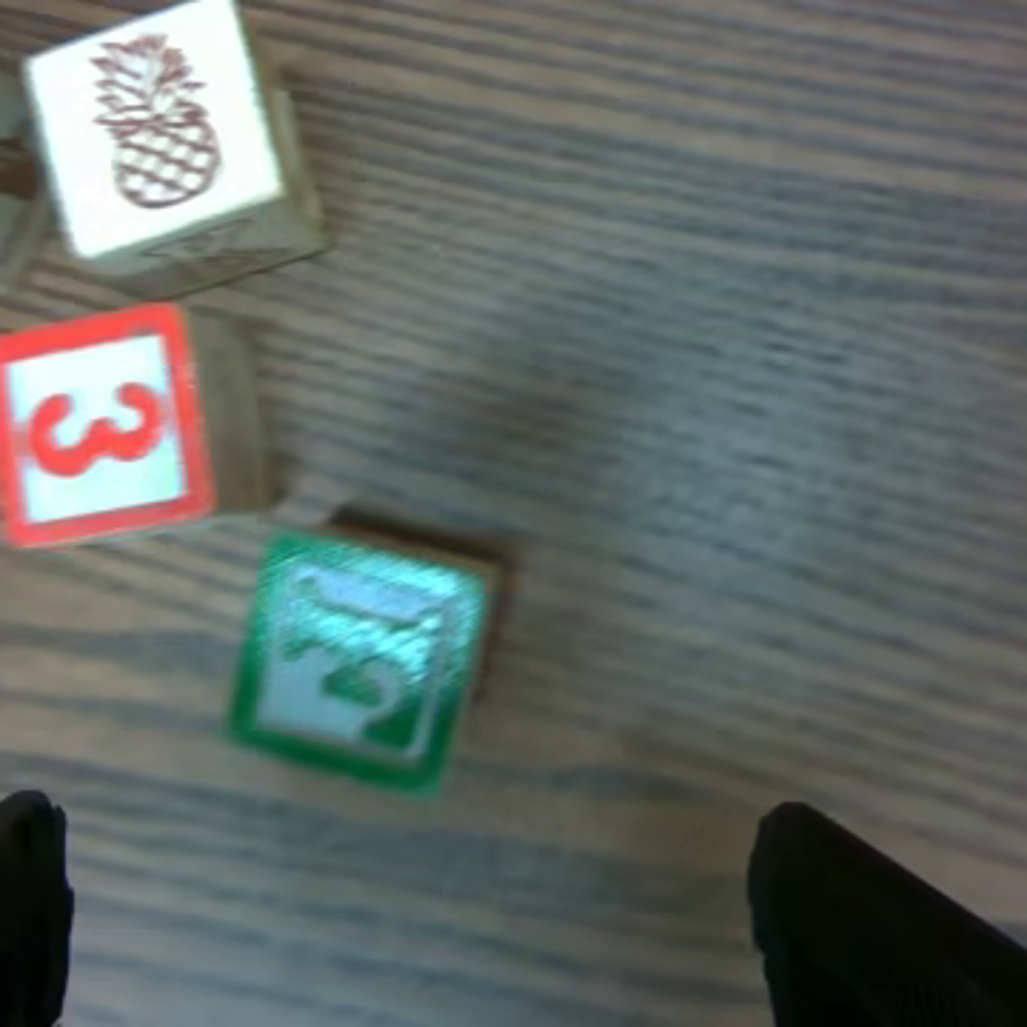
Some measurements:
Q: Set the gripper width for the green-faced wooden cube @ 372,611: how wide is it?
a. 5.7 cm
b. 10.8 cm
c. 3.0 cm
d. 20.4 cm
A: c
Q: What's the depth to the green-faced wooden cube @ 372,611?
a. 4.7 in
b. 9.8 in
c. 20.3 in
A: a
